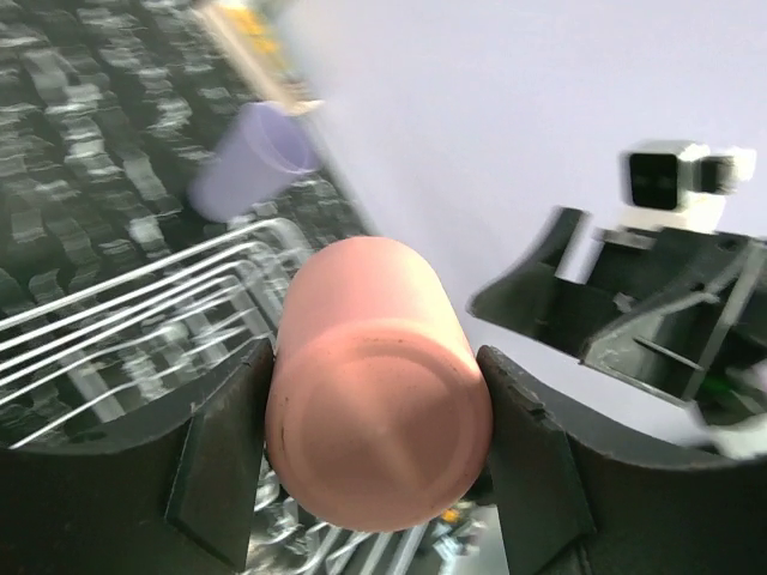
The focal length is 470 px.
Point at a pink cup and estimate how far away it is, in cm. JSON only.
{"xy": [379, 413], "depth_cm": 11.9}
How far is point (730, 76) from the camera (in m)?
0.60
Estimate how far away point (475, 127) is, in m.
0.74
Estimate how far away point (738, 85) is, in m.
0.60
